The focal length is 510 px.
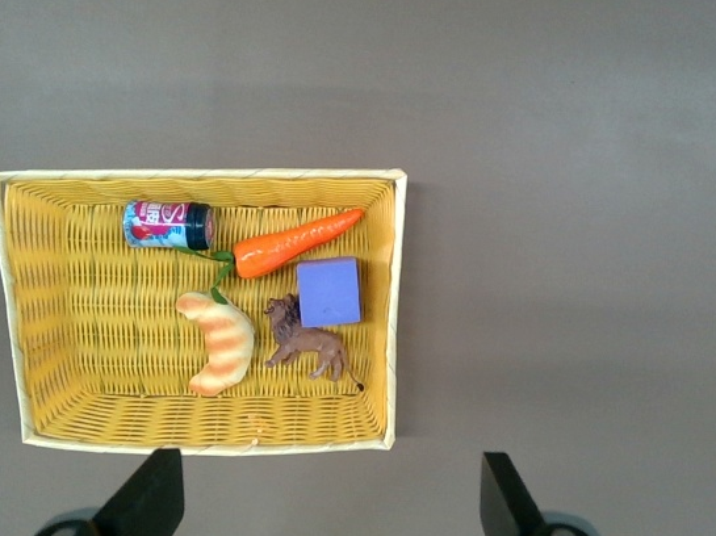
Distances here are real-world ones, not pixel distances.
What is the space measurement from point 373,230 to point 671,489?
0.504m

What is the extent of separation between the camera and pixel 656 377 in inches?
23.50

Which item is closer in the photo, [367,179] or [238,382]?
[367,179]

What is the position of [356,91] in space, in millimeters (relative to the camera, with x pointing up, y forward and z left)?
(186, 537, 1)

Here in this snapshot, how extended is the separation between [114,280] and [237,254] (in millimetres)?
149

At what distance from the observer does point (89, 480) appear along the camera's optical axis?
60.2cm

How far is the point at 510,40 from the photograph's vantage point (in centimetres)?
53.2

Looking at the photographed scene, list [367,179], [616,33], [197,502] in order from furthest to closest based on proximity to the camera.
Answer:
[197,502] > [616,33] > [367,179]

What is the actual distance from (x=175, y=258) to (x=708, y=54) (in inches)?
24.31

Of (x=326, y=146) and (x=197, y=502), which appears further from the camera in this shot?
(x=197, y=502)

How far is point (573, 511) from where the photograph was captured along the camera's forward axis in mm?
624

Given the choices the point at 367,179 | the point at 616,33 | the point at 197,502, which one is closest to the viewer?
the point at 367,179

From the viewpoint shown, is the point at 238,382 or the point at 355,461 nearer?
the point at 238,382

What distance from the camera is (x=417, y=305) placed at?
0.576 metres

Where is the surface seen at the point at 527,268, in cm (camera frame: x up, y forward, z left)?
(-0.1, 57.2, -19.3)

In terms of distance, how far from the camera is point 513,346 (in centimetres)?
58.6

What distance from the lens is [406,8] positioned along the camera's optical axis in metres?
0.525

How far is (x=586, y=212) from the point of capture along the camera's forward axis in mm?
563

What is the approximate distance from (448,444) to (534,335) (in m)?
0.166

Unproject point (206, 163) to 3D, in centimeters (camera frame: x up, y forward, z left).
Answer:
(11.1, 54.6, 16.0)

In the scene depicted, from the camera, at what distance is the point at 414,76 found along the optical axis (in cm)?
53.6

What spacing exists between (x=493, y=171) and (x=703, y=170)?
0.240 meters
